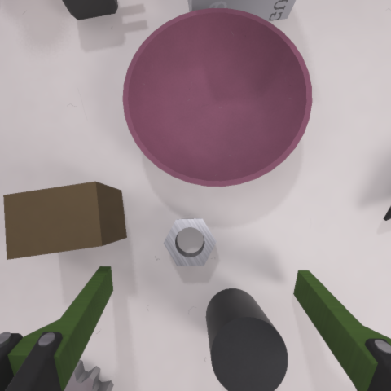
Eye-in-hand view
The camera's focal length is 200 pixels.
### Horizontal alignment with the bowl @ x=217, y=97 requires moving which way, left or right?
right

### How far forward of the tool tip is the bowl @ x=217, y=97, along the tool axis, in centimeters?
4.8

